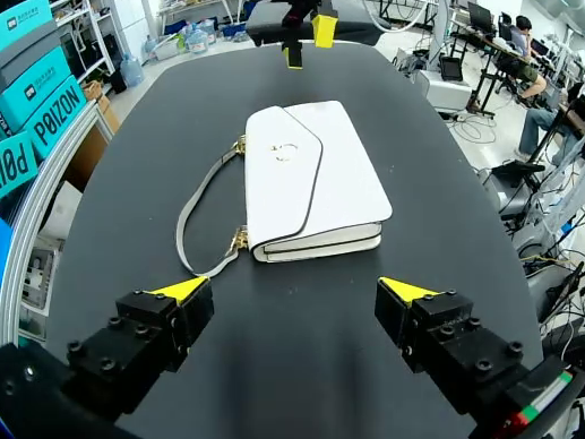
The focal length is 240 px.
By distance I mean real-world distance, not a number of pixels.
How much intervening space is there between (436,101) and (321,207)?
1.790 meters

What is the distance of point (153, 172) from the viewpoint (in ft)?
1.104

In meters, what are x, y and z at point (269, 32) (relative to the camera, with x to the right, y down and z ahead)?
(-0.105, -0.844, 0.840)

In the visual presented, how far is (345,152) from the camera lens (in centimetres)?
24.9

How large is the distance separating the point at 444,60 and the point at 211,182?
6.313 feet

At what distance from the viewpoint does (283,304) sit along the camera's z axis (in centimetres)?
22.7

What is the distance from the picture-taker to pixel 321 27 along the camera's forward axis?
0.206 m

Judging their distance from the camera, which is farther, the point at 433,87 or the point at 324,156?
the point at 433,87

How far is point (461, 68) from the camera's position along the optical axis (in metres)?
1.247

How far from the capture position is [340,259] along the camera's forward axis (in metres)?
0.248

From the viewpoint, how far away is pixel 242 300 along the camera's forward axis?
23.0cm

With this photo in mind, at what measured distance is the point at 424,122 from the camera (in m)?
0.362

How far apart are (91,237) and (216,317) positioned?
0.254 meters

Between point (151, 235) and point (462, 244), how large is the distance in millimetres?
394

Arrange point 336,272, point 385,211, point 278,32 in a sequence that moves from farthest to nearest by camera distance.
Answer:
point 278,32 → point 336,272 → point 385,211

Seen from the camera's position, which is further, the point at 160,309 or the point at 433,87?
the point at 433,87

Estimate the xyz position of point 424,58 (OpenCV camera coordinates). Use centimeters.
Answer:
(113.8, -134.3, 146.0)
